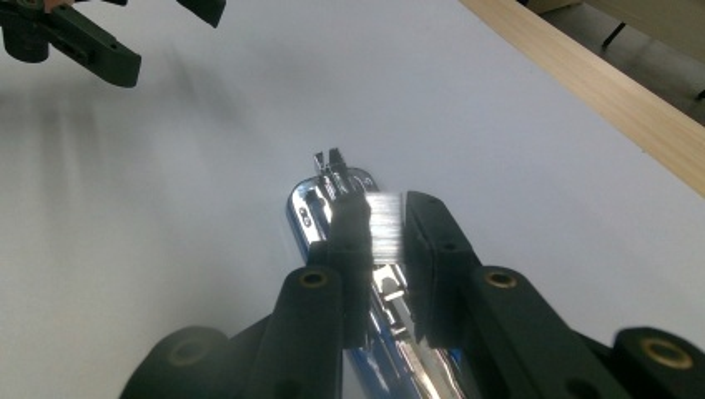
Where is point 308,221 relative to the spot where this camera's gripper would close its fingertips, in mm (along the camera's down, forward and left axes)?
(7, 93, 34)

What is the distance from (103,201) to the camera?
0.233 meters

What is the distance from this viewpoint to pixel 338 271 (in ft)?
0.254

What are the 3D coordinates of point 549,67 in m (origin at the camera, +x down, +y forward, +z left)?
(-0.132, 0.359, -0.197)

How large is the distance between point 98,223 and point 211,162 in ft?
0.257

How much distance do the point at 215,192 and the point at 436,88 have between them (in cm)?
19.7

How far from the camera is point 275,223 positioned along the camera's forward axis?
22.4 cm

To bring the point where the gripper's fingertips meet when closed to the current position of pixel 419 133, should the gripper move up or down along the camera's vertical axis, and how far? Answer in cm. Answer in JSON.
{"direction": "up", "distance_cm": 5.6}

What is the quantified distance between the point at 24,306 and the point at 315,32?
312mm

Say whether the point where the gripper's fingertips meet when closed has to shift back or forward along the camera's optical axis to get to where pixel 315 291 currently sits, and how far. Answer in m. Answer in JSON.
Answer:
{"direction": "back", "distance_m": 0.046}

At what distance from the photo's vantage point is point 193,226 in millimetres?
222

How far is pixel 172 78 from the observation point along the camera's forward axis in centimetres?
31.1

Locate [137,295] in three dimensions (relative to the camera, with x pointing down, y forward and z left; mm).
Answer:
(53, 196, 117)

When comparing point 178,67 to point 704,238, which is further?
point 178,67

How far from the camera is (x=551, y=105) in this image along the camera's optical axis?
294 millimetres

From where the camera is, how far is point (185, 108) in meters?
0.288

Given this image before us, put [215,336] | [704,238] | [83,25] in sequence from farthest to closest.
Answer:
[704,238] → [83,25] → [215,336]

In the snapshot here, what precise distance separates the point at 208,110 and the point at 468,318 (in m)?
0.274

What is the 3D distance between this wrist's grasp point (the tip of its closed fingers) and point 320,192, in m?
0.103

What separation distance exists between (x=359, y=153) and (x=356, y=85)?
80mm

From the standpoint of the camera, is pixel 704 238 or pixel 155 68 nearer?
pixel 704 238

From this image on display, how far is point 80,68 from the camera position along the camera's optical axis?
318 millimetres

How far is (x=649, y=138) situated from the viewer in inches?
11.81

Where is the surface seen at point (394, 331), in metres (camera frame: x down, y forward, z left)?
(0.057, 0.155, -0.018)

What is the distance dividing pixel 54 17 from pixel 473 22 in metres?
0.348

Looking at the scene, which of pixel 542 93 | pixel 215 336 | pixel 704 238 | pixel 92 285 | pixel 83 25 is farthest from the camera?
pixel 542 93
